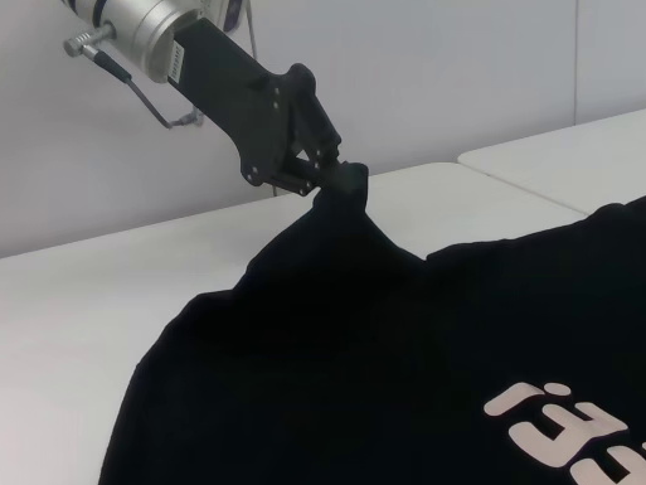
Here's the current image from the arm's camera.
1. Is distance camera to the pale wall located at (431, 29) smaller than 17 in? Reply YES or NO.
NO
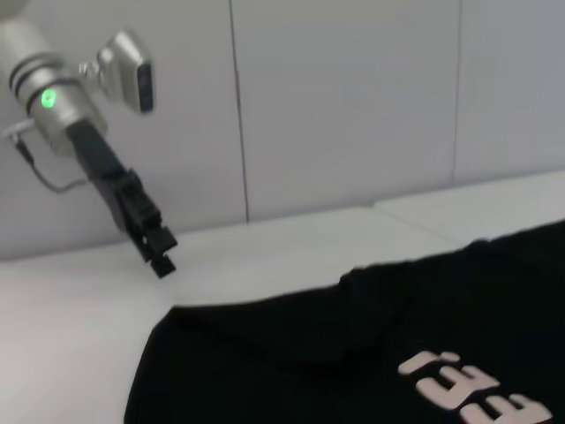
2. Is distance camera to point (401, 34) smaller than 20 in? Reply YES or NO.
NO
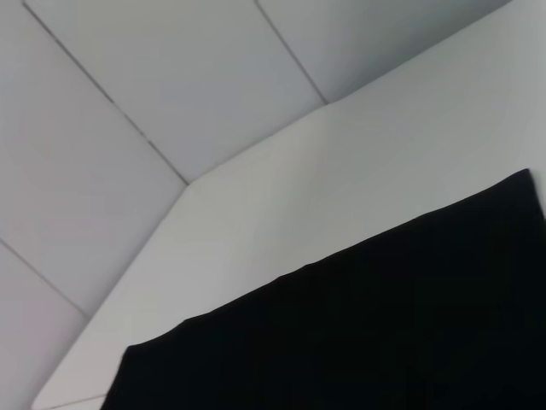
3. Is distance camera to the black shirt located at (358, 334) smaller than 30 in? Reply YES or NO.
YES
